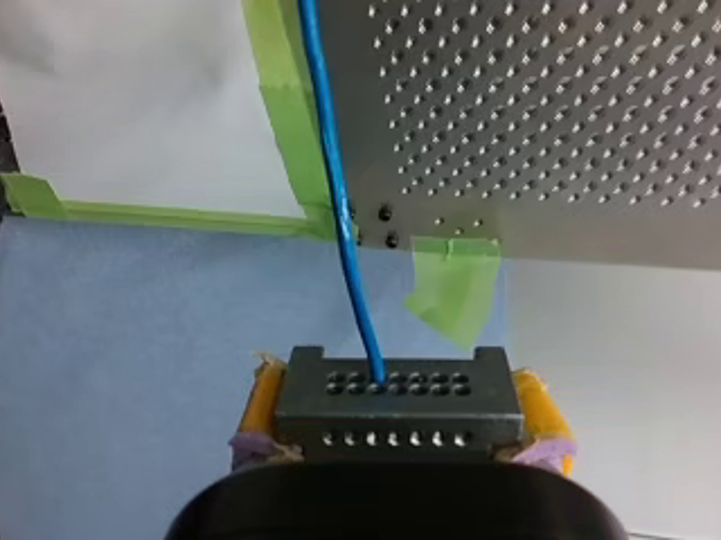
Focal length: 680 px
Where along the depth axis is pixel (152, 250), counting from the camera in inches? Round it.

Approximately 28 inches.

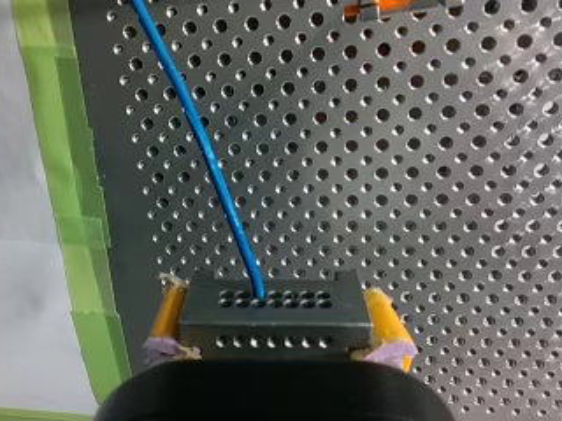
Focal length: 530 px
Where along the depth axis is pixel (99, 341), counting from the camera in inches? Round it.

Approximately 18 inches.

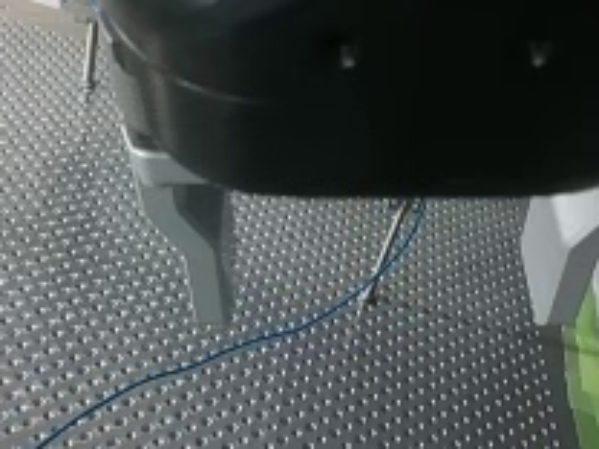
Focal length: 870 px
Where along the depth axis is pixel (102, 133), counting from the camera in inches? Round it.

Approximately 36 inches.

